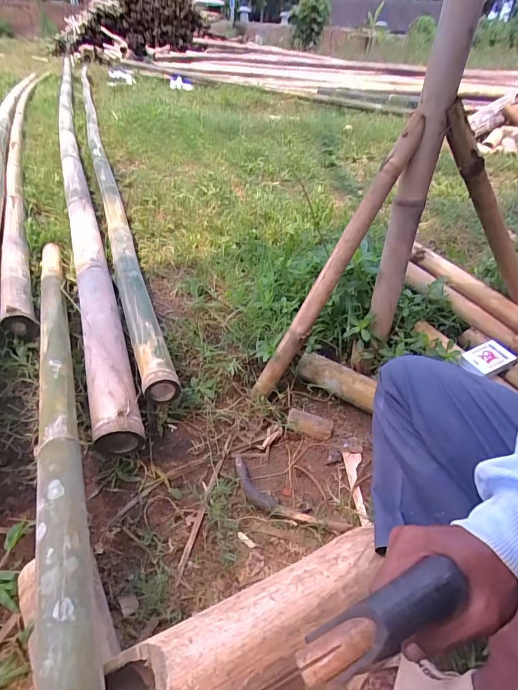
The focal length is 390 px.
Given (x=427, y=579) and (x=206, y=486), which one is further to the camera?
(x=206, y=486)

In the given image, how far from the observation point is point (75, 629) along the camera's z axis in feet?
1.181

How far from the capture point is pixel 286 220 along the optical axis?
4.088 ft

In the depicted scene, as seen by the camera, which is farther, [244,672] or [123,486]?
[123,486]

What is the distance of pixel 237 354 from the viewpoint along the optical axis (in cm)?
86.8

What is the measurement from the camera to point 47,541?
425 millimetres

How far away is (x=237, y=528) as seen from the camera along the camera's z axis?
63.0 cm

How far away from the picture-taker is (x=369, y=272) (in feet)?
2.727

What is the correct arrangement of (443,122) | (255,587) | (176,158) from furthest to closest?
(176,158), (443,122), (255,587)

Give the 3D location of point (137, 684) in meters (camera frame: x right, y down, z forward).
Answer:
(-0.120, 0.336, 0.388)

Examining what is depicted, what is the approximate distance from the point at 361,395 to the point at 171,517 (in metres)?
0.430

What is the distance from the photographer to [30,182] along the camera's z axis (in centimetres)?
155.2

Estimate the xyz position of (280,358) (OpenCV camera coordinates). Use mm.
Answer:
(43, 27, 792)

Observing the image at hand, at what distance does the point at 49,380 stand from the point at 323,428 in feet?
1.618

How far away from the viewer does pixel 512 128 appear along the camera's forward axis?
83.89 inches

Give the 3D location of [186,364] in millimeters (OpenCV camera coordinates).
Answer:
(-161, 43, 867)

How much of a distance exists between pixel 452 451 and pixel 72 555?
442mm

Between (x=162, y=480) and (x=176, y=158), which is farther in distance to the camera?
(x=176, y=158)

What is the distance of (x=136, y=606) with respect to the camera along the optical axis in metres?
0.529

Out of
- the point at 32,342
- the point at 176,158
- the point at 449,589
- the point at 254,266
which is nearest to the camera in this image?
the point at 449,589

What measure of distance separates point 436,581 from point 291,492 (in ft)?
1.404

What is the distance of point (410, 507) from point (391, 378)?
0.171 m

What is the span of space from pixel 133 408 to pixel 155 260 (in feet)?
1.822
